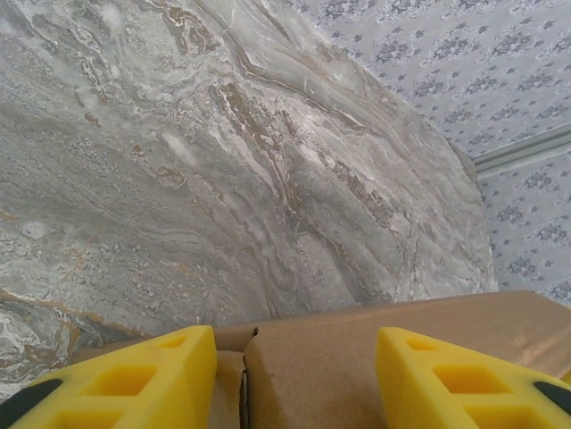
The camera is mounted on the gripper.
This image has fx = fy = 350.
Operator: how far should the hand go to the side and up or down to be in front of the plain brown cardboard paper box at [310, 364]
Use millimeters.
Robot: 4mm right, 8mm down
